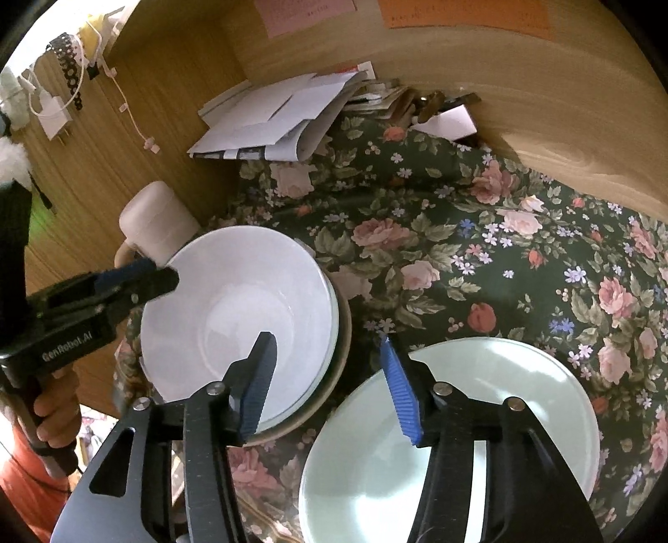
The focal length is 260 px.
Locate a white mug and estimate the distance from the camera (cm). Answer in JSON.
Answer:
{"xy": [155, 222], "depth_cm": 23.4}

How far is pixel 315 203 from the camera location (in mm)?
321

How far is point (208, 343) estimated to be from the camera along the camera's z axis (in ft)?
0.59

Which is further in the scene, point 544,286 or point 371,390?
point 544,286

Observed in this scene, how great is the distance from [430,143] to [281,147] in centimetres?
14.4

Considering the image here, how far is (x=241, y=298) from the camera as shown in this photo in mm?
191

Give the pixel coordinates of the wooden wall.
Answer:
[543,84]

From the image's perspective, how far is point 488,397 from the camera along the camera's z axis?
129mm

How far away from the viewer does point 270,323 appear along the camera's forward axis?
0.590 feet

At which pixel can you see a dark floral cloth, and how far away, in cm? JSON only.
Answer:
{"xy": [459, 234], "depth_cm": 23.0}

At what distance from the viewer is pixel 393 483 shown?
0.12 metres

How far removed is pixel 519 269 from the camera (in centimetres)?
18.7

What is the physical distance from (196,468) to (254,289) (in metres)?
0.15

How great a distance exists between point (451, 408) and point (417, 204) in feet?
0.83

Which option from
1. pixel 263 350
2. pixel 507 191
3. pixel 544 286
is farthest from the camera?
pixel 507 191

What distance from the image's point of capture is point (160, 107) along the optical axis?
240 millimetres

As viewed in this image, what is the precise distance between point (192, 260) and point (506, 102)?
37.7 centimetres

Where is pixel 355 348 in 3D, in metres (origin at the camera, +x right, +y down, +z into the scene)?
(0.023, 0.056, 0.196)

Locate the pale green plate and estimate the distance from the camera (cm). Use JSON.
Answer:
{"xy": [522, 376], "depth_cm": 11.8}

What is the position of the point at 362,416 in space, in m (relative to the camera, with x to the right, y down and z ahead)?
(0.022, 0.085, 0.140)
